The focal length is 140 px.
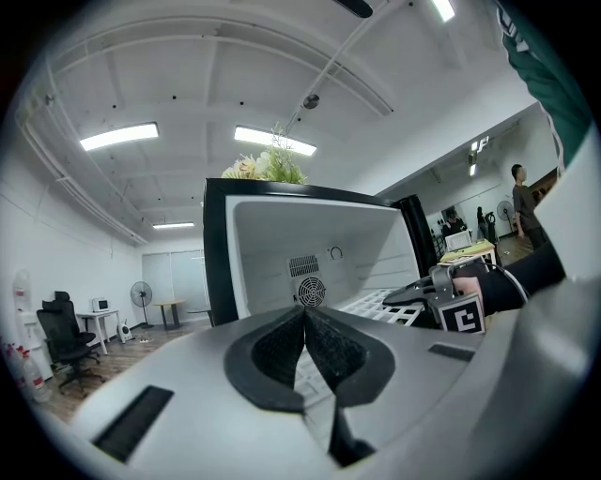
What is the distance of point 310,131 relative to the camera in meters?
2.45

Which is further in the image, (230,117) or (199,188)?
(199,188)

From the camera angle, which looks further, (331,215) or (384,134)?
(384,134)

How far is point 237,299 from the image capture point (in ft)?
0.36

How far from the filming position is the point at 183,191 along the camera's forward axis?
10.242 ft

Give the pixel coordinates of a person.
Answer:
(520, 202)

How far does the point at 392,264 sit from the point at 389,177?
2572 millimetres

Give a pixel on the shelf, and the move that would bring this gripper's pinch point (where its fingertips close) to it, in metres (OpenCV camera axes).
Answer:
(376,304), offset (0.151, 0.087, 0.150)

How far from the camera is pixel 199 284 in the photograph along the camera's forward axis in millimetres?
3662

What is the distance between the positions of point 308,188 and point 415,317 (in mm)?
249

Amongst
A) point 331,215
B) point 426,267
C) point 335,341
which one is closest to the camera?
point 335,341

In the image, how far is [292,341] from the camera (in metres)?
0.09

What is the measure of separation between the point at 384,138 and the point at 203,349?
10.598 ft

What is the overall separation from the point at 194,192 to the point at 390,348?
4639mm

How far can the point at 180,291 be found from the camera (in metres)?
3.35

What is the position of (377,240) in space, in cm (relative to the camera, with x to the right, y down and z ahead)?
(21.0, 0.8, 36.1)

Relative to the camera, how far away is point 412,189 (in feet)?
12.93

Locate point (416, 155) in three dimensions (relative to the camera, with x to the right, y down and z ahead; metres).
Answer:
(1.875, -1.337, 1.714)

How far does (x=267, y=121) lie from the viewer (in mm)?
2053

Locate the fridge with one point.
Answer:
(309, 243)
